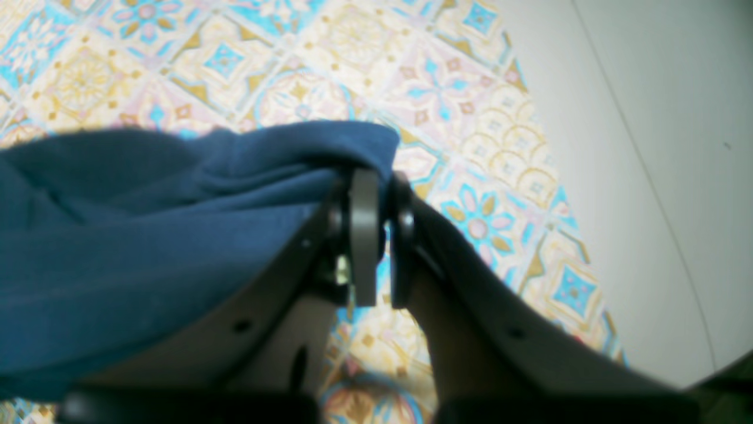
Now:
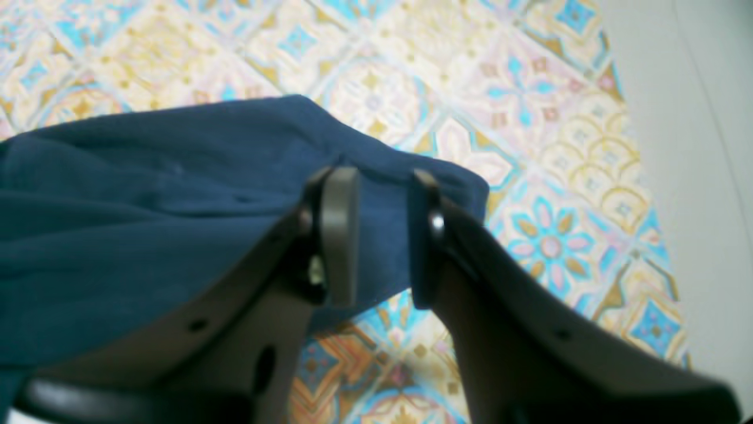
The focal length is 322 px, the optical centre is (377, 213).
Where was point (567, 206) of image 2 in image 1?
[488, 190]
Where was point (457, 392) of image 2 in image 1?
[406, 372]
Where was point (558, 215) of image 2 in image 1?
[481, 199]
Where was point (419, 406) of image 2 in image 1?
[371, 393]
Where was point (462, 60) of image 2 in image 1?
[383, 65]
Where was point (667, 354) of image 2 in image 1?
[586, 313]
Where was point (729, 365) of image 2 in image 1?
[639, 314]
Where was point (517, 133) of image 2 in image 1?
[438, 128]
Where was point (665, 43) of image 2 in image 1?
[560, 38]
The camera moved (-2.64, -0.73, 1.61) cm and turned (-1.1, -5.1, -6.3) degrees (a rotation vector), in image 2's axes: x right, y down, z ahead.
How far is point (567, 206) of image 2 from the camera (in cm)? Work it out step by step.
Match in image 1: (488, 190)
Lens distortion: small
Without the rotation = (488, 190) rotated by (1.1, 5.1, 6.3) degrees = (524, 197)
Shift in x = 524 - 567 = -43 px
Pixels from centre = 524 - 377 = 147 px
Depth = (focal length · move right - pixels from centre · move ahead) / shift = (322 · (-2.64) - 147 · 1.61) / (-43) = (-850.08 - 236.67) / (-43) = -1086.75 / (-43) = 25.3 cm
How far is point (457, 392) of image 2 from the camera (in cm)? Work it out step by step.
Match in image 1: (406, 372)
Lens distortion: small
Without the rotation = (406, 372) rotated by (1.1, 5.1, 6.3) degrees = (417, 370)
Shift in x = 417 - 457 = -40 px
Pixels from centre = 417 - 377 = 40 px
Depth = (focal length · move right - pixels from centre · move ahead) / shift = (322 · (-2.64) - 40 · 1.61) / (-40) = (-850.08 - 64.4) / (-40) = -914.48 / (-40) = 22.9 cm
